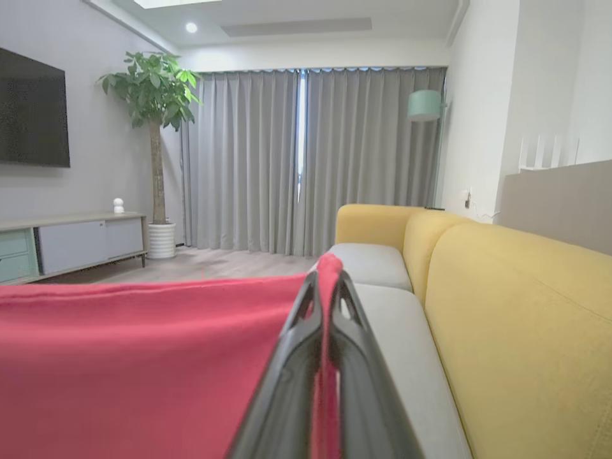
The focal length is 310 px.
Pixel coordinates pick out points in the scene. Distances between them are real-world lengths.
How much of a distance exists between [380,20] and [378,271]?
2470 millimetres

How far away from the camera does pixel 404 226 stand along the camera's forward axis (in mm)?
2449

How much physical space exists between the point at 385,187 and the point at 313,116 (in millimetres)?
1089

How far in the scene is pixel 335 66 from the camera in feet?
10.897

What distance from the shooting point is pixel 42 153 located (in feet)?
7.407

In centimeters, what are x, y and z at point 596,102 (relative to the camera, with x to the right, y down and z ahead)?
(112.5, -49.8, 115.3)

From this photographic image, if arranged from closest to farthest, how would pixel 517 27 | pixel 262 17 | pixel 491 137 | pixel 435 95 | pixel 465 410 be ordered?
pixel 465 410 → pixel 517 27 → pixel 491 137 → pixel 435 95 → pixel 262 17

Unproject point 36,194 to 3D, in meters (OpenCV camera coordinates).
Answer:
(-1.901, -0.243, 2.286)

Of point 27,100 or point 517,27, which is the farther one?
point 27,100

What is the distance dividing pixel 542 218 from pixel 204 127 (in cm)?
357.9

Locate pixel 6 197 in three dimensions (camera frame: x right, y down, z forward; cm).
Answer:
(-194.9, -20.9, 209.7)

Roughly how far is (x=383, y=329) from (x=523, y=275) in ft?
1.524

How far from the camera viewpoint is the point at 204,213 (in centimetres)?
387.9

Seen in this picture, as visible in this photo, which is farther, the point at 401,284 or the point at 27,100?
the point at 27,100

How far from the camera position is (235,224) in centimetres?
380.6

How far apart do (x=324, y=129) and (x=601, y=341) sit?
336.7 cm

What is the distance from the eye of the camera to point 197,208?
3.894 meters

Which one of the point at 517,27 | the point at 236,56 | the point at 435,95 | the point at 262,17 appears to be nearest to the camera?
the point at 517,27

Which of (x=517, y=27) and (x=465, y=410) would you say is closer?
(x=465, y=410)

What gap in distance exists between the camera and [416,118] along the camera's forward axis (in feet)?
9.343

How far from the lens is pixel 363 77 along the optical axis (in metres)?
3.316

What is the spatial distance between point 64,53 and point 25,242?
59.04 inches

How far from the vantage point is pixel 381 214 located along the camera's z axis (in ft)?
8.298
